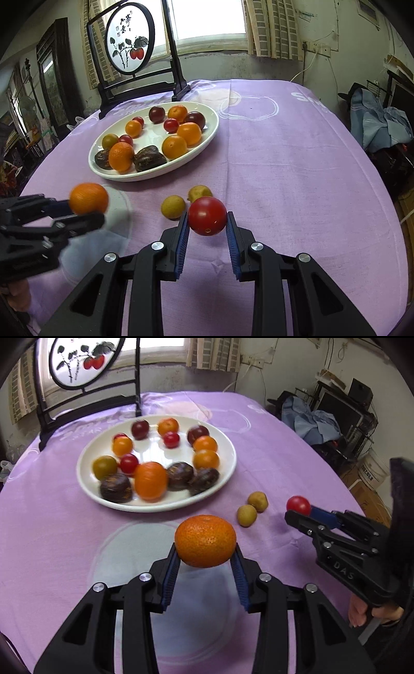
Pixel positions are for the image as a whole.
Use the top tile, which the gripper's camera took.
Query: Tell me how wide the cherry tomato at pixel (207, 216) is.
Result: 1.1 in
